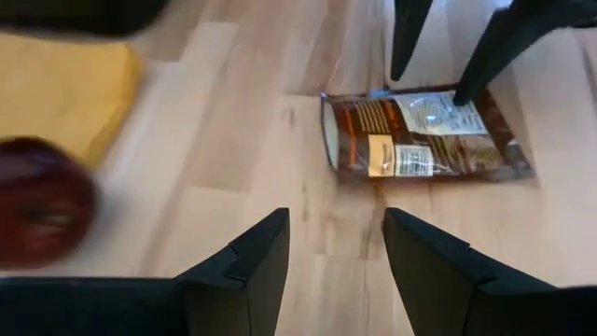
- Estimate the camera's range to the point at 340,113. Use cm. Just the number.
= 20.7
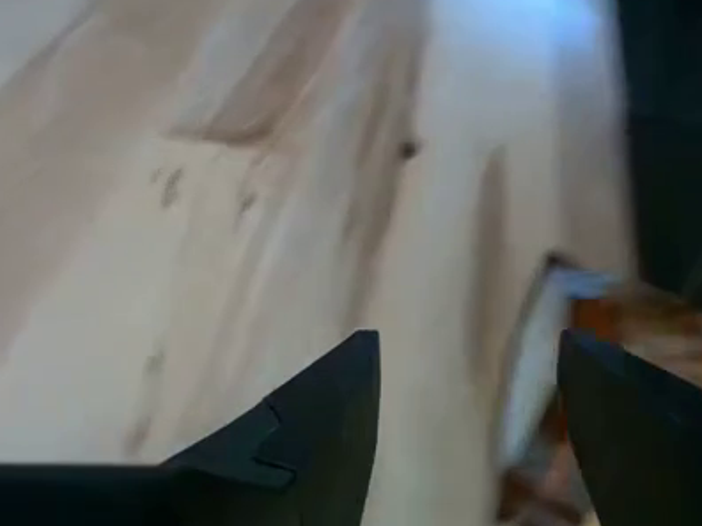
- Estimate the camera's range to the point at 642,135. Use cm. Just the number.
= 12.4
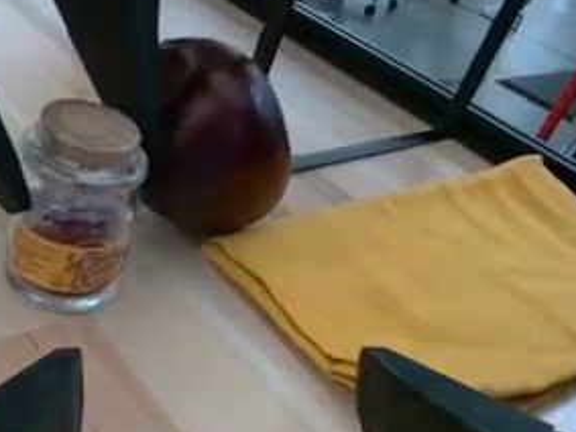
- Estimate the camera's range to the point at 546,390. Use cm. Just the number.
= 25.1
